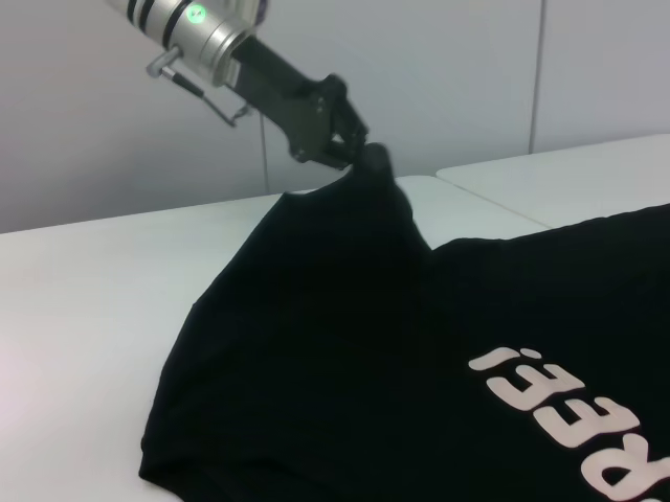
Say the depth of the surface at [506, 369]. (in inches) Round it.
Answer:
About 16 inches.
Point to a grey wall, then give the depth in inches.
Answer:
[440, 73], 34 inches
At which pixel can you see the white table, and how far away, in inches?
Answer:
[85, 315], 20 inches
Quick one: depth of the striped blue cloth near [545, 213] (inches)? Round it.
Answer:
Not in the image.
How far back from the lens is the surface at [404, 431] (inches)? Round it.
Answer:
About 14 inches.
